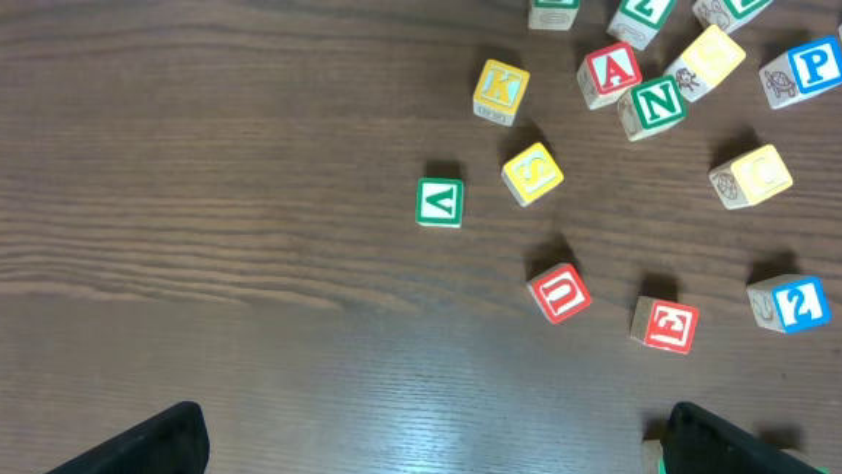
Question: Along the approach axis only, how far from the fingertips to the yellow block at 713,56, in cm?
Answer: Approximately 25.8cm

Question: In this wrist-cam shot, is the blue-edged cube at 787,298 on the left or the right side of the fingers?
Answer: Right

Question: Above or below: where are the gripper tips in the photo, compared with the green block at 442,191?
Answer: Below

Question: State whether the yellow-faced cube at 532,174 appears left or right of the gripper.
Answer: Right

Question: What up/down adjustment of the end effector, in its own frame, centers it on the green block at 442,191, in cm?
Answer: Down by 2.5cm

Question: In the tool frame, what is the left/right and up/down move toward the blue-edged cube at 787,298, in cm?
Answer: Right by 22.7cm, then down by 7.9cm

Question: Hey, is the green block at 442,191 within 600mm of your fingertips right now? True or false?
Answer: True

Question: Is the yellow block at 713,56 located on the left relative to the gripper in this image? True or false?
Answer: False

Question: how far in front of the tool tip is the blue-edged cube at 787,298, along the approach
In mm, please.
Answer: Approximately 188mm

